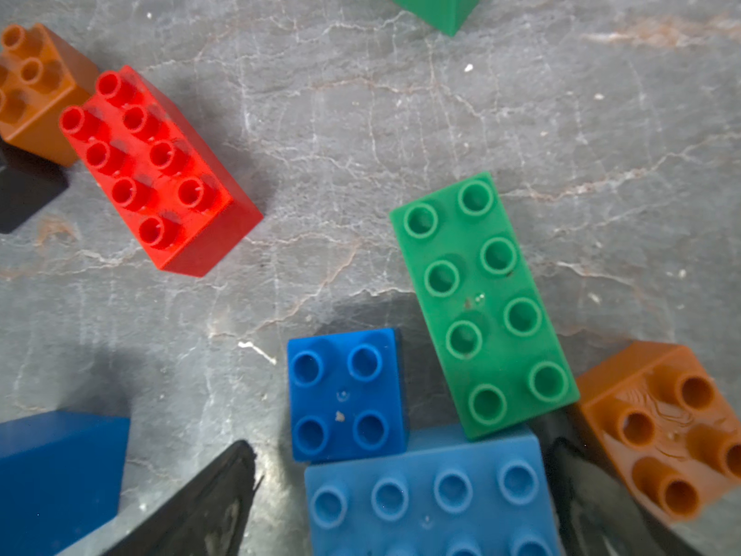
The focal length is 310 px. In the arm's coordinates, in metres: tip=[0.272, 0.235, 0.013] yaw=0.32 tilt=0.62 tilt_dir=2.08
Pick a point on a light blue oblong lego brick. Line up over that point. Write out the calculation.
Light blue oblong lego brick: pixel (430, 496)
Where the gripper would land: (403, 454)
Error right in the picture ≈ 0.008 m
Error up in the picture ≈ -0.005 m
Picture right, in the arm's axes = (cos(yaw), sin(yaw)) = (cos(0.32), sin(0.32)) = (0.949, 0.315)
Picture up, in the arm's axes = (-sin(yaw), cos(yaw)) = (-0.315, 0.949)
Move = error right · picture right + error up · picture up = 0.008 · (0.949, 0.315) + (-0.005) · (-0.315, 0.949) = (0.009, -0.002) m
Goal = tip + move = (0.272, 0.235) + (0.009, -0.002) = (0.281, 0.233) m
Distance to move = √(0.009² + (-0.002)²) = 0.009 m
Lined up before moving (within 0.02 m)? 0.009 < 0.02, so yes
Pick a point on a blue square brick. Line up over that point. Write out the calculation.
Blue square brick: pixel (346, 394)
Where the gripper would land: (403, 454)
Error right in the picture ≈ -0.015 m
Error up in the picture ≈ 0.019 m
Picture right, in the arm's axes = (cos(yaw), sin(yaw)) = (cos(0.32), sin(0.32)) = (0.949, 0.315)
Picture up, in the arm's axes = (-sin(yaw), cos(yaw)) = (-0.315, 0.949)
Move = error right · picture right + error up · picture up = -0.015 · (0.949, 0.315) + 0.019 · (-0.315, 0.949) = (-0.020, 0.013) m
Goal = tip + move = (0.272, 0.235) + (-0.020, 0.013) = (0.252, 0.248) m
Distance to move = √((-0.020)² + 0.013²) = 0.024 m
Lined up before moving (within 0.02 m)? 0.024 ≥ 0.02, so no
